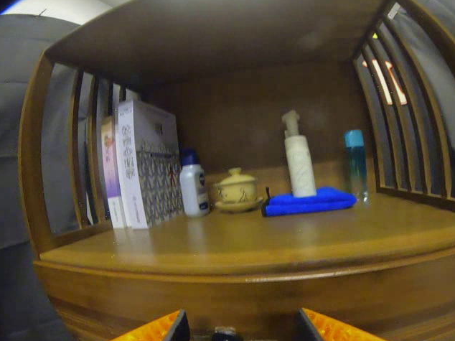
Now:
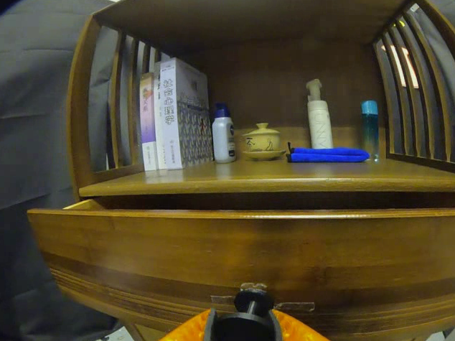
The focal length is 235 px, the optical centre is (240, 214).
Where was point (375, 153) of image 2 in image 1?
[364, 191]
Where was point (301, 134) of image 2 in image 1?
[280, 175]
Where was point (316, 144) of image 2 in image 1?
[296, 189]
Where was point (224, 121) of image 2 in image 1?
[192, 170]
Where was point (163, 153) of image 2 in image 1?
[128, 211]
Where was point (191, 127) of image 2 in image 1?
[157, 179]
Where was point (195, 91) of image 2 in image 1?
[160, 135]
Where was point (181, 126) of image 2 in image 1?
[144, 180]
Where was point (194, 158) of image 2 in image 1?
[163, 213]
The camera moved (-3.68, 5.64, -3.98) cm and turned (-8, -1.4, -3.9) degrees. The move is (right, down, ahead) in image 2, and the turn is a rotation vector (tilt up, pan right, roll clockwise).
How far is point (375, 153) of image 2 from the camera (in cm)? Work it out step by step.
Same point in image 1: (364, 191)
Lens distortion: too large to triangulate
Estimated depth ≈ 41.6 cm
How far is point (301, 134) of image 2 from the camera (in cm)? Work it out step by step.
Same point in image 1: (280, 175)
Lens distortion: too large to triangulate
Estimated depth ≈ 52.3 cm
